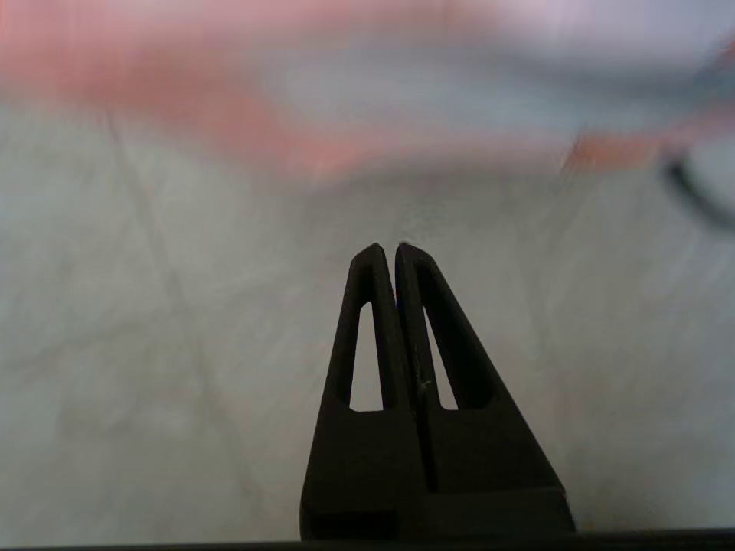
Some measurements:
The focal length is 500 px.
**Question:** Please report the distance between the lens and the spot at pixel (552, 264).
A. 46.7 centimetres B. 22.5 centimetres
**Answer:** A

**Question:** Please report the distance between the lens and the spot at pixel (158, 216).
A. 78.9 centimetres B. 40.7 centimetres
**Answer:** B

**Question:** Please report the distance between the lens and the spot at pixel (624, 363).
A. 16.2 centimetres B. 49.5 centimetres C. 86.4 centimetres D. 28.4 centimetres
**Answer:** B

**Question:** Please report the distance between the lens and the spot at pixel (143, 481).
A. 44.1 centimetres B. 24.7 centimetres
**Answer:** A

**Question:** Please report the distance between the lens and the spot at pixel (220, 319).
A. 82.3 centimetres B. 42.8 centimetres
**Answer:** B

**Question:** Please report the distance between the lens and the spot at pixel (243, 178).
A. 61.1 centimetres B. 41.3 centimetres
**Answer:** B

